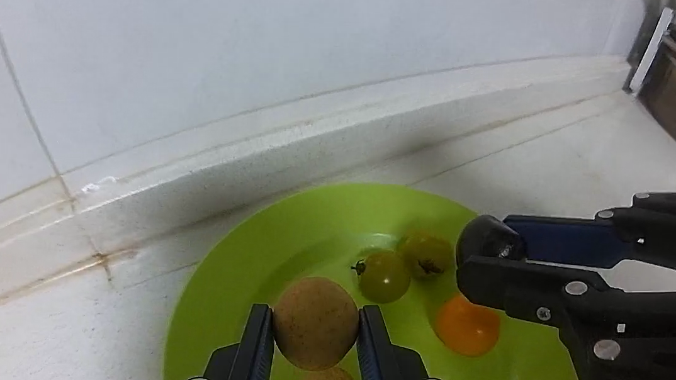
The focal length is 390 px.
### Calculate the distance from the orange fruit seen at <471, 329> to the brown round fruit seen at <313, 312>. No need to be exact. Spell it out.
ten centimetres

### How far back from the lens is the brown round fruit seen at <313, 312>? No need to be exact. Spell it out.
eleven centimetres

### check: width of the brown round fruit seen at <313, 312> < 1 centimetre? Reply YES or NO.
NO

